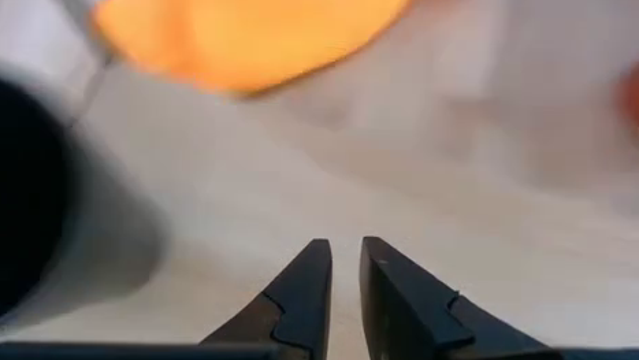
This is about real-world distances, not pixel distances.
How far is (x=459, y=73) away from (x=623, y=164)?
0.460ft

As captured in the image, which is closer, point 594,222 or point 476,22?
point 594,222

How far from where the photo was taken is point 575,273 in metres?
0.263

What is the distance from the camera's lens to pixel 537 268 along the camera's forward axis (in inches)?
10.29

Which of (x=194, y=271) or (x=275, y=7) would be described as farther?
(x=275, y=7)

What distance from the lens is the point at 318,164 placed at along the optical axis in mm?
261

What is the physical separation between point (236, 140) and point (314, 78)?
9.2cm

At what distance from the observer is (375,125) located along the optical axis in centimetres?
31.8

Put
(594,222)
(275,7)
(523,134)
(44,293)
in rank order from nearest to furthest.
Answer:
1. (44,293)
2. (594,222)
3. (275,7)
4. (523,134)

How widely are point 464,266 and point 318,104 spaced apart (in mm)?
146

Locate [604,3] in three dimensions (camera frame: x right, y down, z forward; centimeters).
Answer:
(23.4, -14.6, 36.9)

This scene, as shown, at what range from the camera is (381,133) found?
12.47 inches

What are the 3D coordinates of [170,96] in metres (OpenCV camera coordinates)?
(-0.089, -0.050, 0.260)

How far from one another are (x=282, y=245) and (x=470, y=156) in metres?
0.158

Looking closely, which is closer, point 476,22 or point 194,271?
point 194,271

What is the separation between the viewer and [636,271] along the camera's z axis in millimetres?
268

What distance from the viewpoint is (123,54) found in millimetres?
308

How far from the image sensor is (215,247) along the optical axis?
242 millimetres

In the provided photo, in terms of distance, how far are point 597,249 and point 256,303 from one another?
0.873 ft

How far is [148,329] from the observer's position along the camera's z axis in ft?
0.748

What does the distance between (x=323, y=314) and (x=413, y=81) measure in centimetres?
28.5

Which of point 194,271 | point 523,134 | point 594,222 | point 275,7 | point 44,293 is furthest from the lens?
point 523,134

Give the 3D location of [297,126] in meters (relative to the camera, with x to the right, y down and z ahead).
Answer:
(-0.013, -0.032, 0.265)
